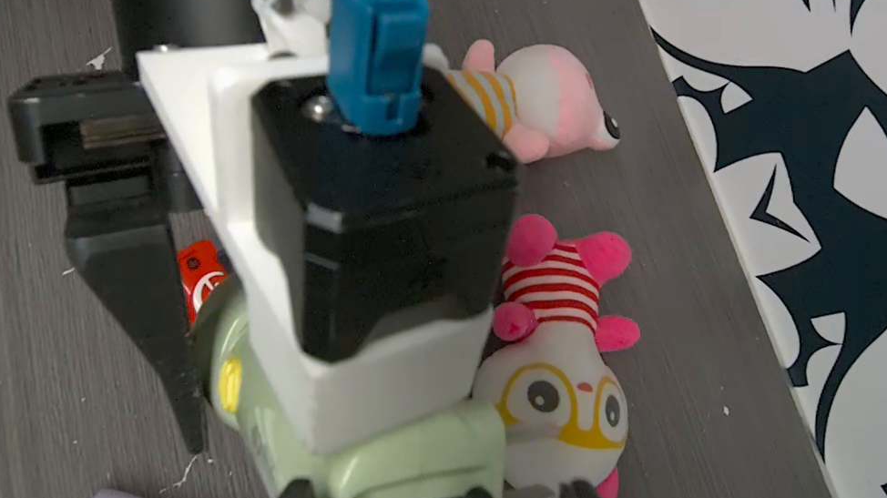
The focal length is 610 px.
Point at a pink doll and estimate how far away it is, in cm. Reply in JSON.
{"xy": [550, 384], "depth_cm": 42.9}
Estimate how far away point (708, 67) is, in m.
0.71
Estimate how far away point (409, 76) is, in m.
0.08
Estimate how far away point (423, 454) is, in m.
0.10
